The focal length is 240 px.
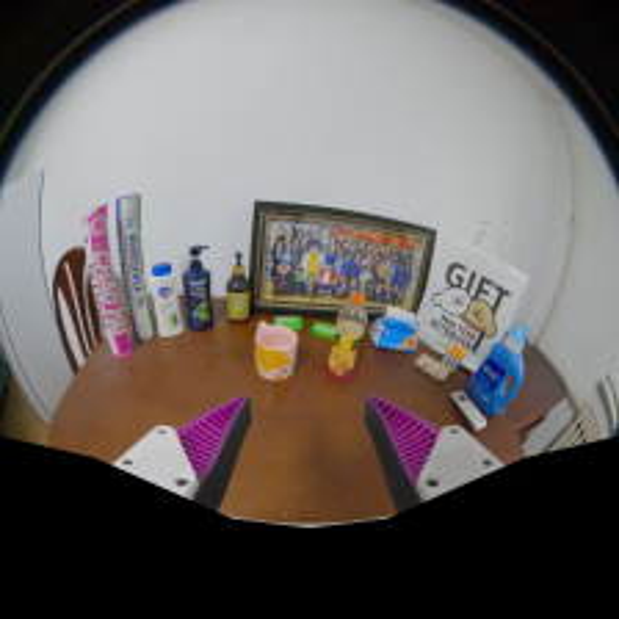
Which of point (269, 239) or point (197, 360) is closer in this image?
point (197, 360)

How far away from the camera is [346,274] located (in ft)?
2.57

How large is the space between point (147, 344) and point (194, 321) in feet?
0.52

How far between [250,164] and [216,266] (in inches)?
14.64

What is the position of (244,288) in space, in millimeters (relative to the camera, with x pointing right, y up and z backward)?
(-192, 56, -678)

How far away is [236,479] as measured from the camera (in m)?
0.31

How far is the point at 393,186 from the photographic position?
73.2 cm

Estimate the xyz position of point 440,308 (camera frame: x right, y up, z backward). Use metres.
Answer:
(0.410, 0.000, -0.686)

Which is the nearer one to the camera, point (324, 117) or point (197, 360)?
point (197, 360)

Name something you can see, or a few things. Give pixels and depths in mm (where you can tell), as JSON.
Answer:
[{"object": "translucent orange plastic cup", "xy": [274, 349]}, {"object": "glossy blue plastic bottle", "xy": [498, 371], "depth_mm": 463}, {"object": "bench", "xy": [277, 415], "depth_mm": 449}, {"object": "wall", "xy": [332, 125], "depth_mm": 618}]

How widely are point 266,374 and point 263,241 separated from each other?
40.1 cm

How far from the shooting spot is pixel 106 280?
0.40m

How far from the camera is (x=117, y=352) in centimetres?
47.5

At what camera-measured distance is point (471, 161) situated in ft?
2.24

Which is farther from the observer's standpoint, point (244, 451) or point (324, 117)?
point (324, 117)

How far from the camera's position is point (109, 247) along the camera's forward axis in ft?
1.29

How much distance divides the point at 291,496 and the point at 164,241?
0.85 meters

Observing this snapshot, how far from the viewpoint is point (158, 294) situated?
0.54 meters
